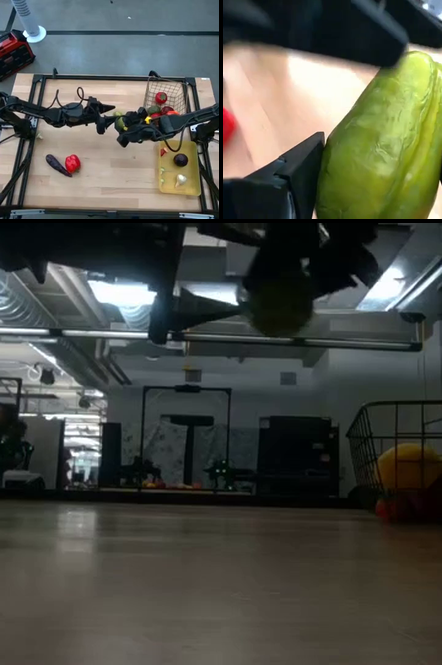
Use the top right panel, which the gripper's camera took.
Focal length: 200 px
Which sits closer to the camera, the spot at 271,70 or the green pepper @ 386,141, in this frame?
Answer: green pepper @ 386,141
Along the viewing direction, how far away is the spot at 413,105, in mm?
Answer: 84
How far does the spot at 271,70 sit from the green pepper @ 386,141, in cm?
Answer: 43.0
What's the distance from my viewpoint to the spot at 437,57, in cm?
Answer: 42.5
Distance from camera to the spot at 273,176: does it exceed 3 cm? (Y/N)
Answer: Y
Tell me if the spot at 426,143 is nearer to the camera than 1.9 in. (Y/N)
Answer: N
